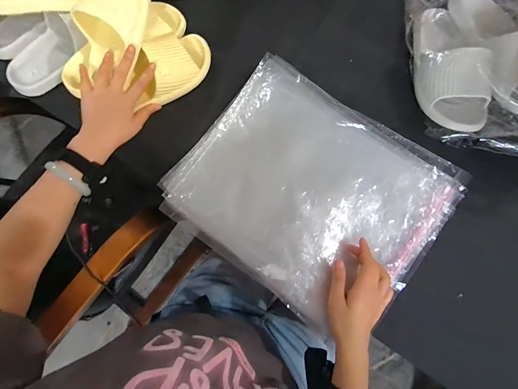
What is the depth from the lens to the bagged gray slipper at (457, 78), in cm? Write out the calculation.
Edges: (447, 10), (447, 128)
Physical size across the line of sight ≈ 20.2 cm
Size in the image = 128 - 10 = 118 px
Focal length ≈ 270 px
Distance from the camera = focal length · physical size / size in the image = 270 · 20.2 / 118 = 46.2 cm
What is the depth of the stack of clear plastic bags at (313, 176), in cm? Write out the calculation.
Edges: (218, 116), (413, 270)
Physical size across the line of sight ≈ 40.4 cm
Size in the image = √((413 - 218)² + (270 - 116)²) = 248 px
Distance from the camera = focal length · physical size / size in the image = 270 · 40.4 / 248 = 44.0 cm
